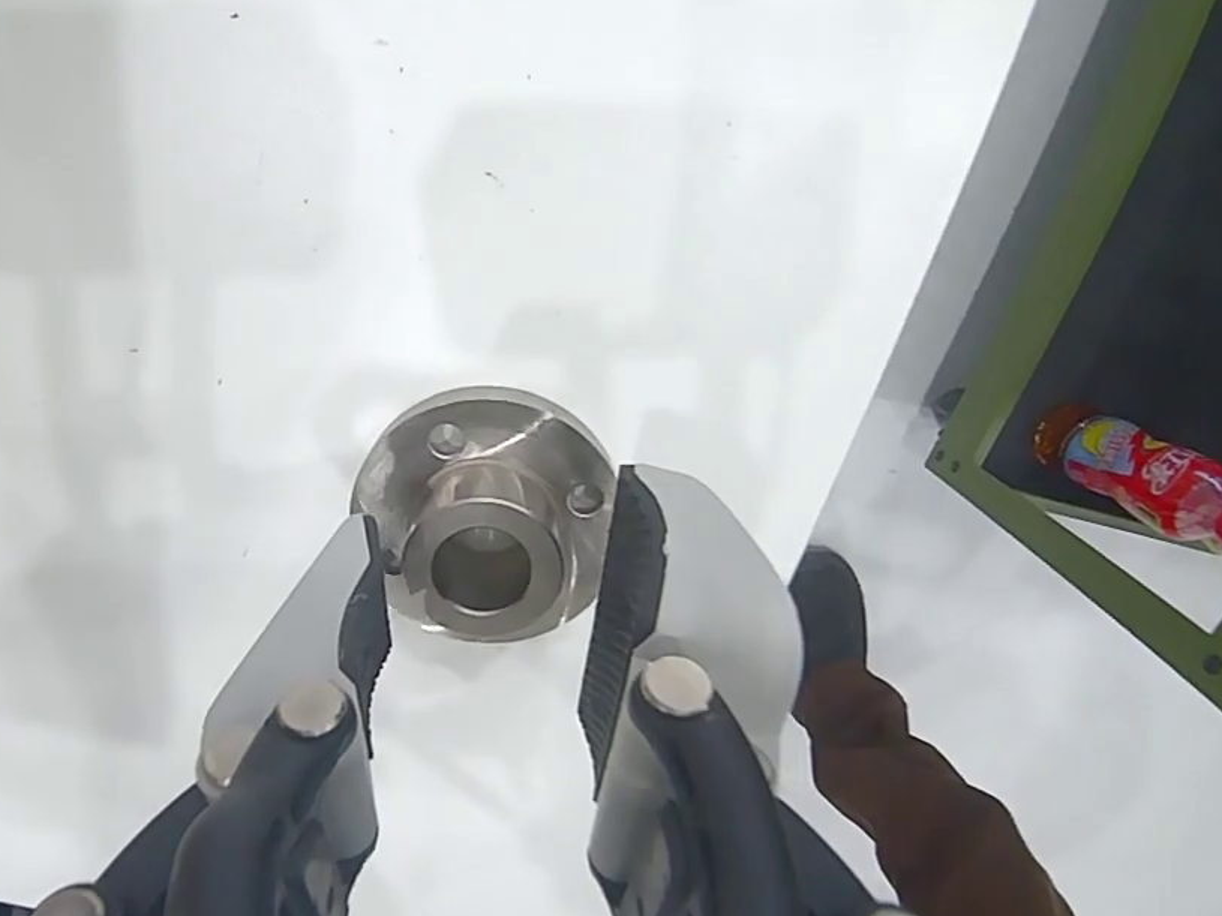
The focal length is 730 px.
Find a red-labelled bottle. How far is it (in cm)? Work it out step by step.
Location: (1161, 472)
Opposite edges: (1139, 522), (1175, 446)
Apparent span = √((1175 - 1139)² + (522 - 446)²) = 84 px
Actual span ≈ 6.4 cm
Depth = focal length · actual span / apparent span = 730 · 6.4 / 84 = 55.6 cm
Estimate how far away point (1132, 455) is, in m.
0.563
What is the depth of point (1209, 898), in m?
1.082
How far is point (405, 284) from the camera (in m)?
0.134
